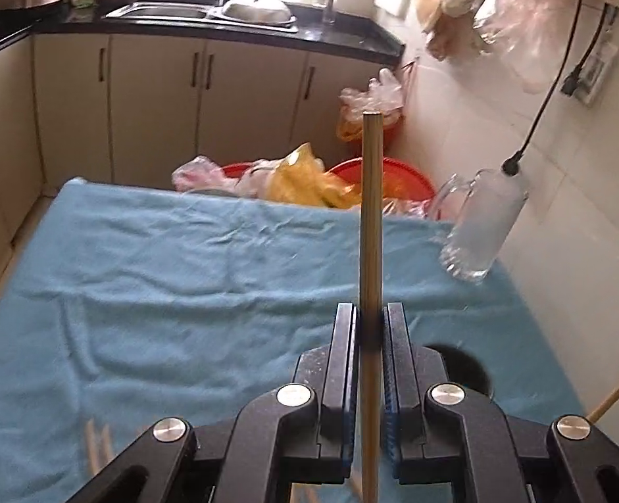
Checking: how far is the dark round utensil holder at (466, 368) from my camera right now? (in centimetres) A rough figure will do.
33
Say which is more distant from the camera: the blue cloth at (144, 299) or point (214, 221).
point (214, 221)
Estimate the camera's range to the wooden chopstick at (371, 227). (in centimetres) A rough figure will do.
11
What's the depth to point (492, 429)? (in centimetres) A rough figure will do.
7
